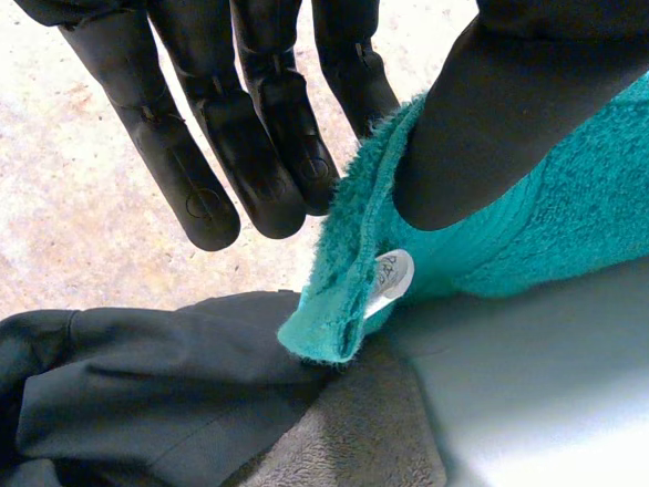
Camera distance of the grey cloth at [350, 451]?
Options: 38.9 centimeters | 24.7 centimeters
24.7 centimeters
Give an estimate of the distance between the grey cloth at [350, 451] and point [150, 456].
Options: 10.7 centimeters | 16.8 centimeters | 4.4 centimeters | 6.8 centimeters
10.7 centimeters
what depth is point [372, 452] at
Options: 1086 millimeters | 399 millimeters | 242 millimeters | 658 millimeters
242 millimeters
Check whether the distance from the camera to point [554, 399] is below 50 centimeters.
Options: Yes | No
Yes
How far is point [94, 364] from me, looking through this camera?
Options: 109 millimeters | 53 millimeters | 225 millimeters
225 millimeters
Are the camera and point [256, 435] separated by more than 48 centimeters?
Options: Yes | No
No
